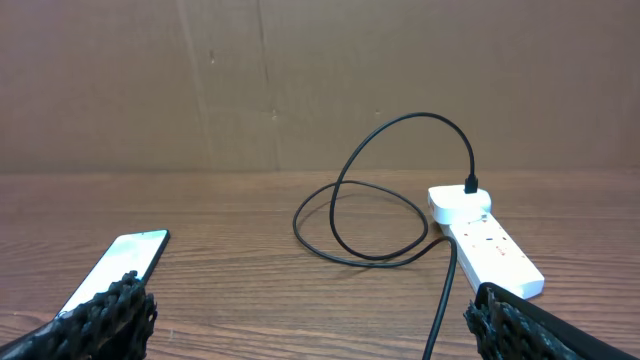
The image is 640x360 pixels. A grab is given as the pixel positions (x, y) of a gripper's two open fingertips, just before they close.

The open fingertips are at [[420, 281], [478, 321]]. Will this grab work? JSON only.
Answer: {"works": true}

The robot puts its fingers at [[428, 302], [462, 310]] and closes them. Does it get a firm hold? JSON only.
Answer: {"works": true}

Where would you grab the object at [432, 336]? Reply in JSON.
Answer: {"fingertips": [[430, 295], [465, 300]]}

